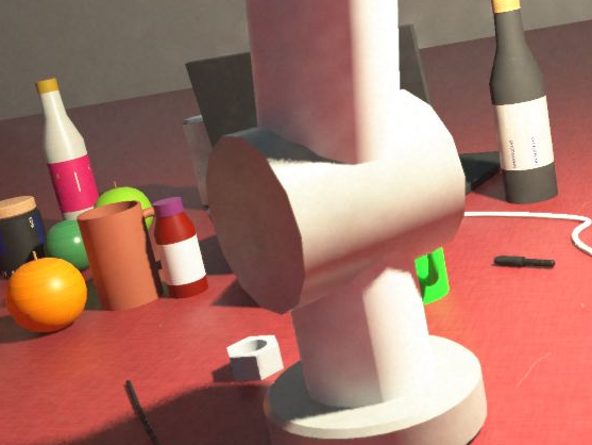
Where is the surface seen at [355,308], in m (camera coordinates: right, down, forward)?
(0.034, 0.049, 0.497)

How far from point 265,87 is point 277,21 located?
0.131 feet

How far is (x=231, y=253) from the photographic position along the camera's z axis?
0.531m

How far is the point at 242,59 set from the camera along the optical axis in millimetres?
1121

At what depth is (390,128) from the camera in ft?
1.577

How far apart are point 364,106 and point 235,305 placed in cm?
42.9

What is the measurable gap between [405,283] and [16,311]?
493 millimetres

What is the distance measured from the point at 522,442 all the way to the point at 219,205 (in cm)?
22.6

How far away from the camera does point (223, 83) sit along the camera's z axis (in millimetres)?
1156

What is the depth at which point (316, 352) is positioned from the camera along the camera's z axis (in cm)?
51.5

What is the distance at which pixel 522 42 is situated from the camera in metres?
0.958

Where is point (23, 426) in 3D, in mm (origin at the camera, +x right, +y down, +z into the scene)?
(-209, 157, 678)

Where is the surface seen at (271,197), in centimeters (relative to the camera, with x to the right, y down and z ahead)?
(-1.3, -1.3, 46.5)

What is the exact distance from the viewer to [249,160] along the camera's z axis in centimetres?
47.4

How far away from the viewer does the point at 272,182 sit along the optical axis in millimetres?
459

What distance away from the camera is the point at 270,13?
0.446 m
